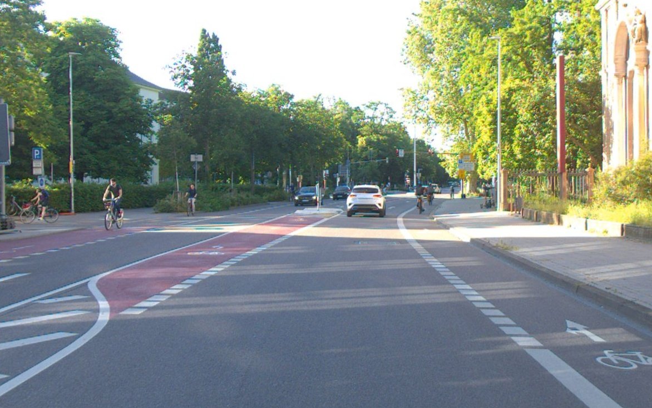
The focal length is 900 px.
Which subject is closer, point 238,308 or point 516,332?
point 516,332

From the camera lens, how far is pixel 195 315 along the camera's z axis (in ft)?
34.7

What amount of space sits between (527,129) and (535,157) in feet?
7.09

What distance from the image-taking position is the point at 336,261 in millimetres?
18386

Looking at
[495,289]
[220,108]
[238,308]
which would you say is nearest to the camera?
[238,308]

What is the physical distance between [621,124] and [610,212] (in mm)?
16325

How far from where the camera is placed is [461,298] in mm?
12481

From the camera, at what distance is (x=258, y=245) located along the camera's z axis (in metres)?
23.2

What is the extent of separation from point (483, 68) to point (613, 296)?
4388 cm

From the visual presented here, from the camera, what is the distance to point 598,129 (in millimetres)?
47623

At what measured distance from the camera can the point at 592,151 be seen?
152 ft

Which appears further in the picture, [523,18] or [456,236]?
[523,18]

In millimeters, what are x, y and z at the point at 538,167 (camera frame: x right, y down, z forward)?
(10962, -1813, 46139)

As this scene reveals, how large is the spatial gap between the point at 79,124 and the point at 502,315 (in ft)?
170

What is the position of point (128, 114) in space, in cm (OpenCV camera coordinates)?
(-1423, -612, 6474)

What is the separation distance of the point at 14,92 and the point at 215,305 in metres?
40.5

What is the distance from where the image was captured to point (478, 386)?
23.1 ft

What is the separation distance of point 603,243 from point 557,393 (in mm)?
14551

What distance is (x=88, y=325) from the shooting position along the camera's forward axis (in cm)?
977

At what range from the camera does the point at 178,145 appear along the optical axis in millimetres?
54459

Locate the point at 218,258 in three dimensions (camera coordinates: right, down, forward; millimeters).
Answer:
(-2239, 1083, 18719)

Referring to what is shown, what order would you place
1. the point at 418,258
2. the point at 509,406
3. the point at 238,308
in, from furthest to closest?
the point at 418,258 > the point at 238,308 > the point at 509,406

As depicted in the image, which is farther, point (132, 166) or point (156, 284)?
point (132, 166)
